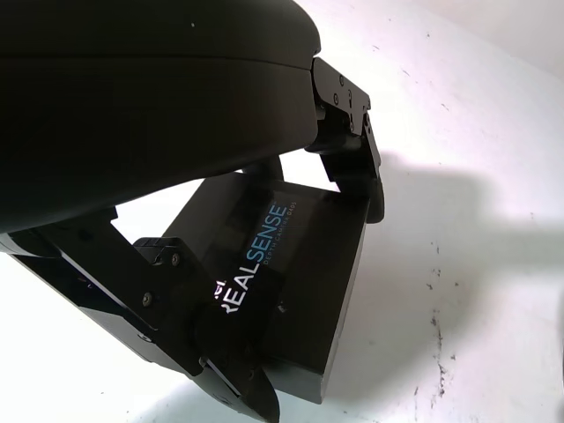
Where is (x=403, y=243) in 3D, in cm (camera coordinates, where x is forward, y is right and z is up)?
(32.3, 11.4, -3.3)

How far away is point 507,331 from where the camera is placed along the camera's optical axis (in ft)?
1.045

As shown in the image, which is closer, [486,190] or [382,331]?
[382,331]

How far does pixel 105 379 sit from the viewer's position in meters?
0.204

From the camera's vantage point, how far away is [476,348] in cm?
30.0

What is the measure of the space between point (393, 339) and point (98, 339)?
217mm

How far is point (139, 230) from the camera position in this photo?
0.250m

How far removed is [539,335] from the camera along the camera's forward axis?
0.329 metres

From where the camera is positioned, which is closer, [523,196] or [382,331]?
[382,331]

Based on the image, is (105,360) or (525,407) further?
(525,407)

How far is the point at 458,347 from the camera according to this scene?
295 millimetres

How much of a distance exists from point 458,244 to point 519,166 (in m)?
0.177

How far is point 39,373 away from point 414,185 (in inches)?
13.54

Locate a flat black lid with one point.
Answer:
(291, 263)

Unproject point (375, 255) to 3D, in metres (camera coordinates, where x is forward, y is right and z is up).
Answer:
(0.309, 0.084, -0.041)

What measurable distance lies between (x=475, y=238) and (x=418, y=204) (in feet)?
0.235

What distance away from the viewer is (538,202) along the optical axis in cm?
41.4

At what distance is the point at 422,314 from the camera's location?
0.298 metres
